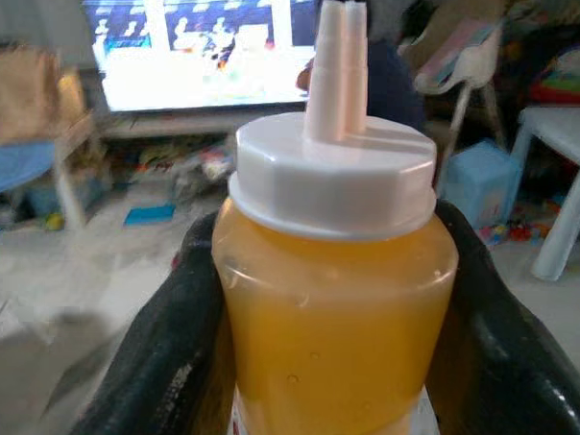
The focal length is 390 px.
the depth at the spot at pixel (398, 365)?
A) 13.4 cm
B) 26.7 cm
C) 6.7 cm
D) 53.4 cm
C)
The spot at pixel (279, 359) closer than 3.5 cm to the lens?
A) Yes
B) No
B)
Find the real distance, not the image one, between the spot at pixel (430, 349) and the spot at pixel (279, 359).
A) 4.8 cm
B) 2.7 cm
B)
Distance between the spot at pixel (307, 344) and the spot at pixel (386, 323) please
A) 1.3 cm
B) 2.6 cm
A)
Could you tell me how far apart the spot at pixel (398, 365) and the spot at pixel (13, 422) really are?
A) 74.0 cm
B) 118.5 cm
B)
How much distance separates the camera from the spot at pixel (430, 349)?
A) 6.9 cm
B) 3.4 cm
A)
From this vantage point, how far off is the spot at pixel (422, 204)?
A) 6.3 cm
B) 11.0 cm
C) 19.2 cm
A)
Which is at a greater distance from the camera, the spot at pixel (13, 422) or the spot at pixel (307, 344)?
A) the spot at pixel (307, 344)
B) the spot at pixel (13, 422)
B)
